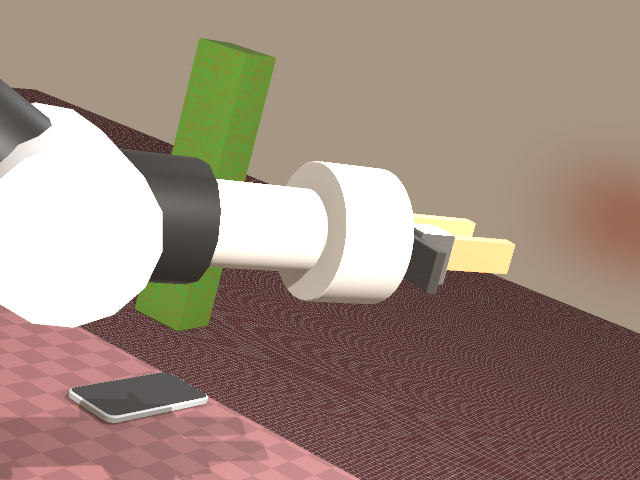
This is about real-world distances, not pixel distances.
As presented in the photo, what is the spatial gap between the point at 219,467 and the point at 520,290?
4416mm

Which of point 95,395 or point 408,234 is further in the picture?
point 95,395

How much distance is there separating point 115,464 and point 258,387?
2280 millimetres

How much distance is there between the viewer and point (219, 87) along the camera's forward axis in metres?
3.403

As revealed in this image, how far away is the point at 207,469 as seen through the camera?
1.042m

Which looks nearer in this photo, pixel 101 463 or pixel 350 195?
pixel 350 195

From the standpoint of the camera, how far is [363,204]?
57.1 centimetres

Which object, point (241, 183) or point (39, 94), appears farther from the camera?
point (39, 94)

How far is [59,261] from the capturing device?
19.04 inches

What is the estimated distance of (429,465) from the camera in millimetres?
3055

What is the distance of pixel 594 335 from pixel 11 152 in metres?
4.624

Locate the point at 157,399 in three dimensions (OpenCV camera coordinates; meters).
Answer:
(-0.164, 0.161, 1.145)

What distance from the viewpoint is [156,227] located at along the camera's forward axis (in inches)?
19.51

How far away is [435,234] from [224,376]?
2.743 meters

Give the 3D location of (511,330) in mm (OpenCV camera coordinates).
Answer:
(778, 368, 4611)

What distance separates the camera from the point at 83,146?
0.476 meters

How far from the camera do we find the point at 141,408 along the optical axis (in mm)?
1114
